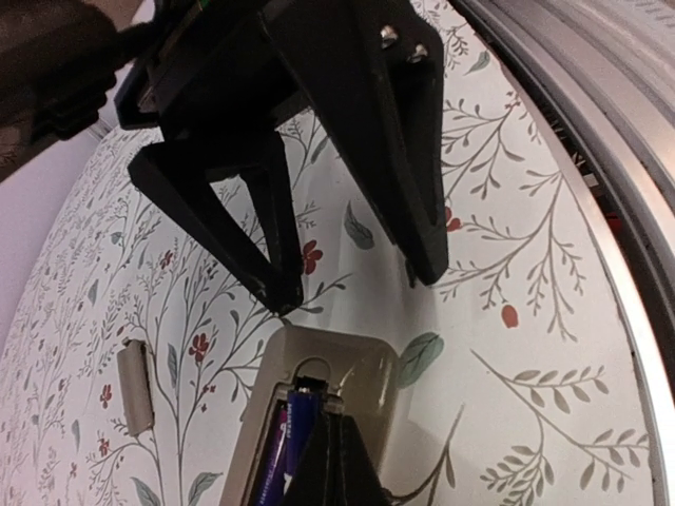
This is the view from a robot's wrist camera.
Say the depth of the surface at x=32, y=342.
The depth of the surface at x=32, y=342 is 32.0 centimeters.

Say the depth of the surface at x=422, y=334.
The depth of the surface at x=422, y=334 is 12.3 centimeters.

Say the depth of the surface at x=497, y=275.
The depth of the surface at x=497, y=275 is 12.0 centimeters.

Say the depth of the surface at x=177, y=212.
The depth of the surface at x=177, y=212 is 11.7 centimeters.

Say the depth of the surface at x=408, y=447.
The depth of the surface at x=408, y=447 is 10.4 centimeters.

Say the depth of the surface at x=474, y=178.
The depth of the surface at x=474, y=178 is 14.7 centimeters.

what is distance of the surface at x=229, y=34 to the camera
The z-distance from the camera to the surface at x=229, y=34 is 7.4 centimeters.

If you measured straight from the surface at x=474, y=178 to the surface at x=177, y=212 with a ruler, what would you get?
The surface at x=177, y=212 lies at a distance from the surface at x=474, y=178 of about 12.0 centimeters.

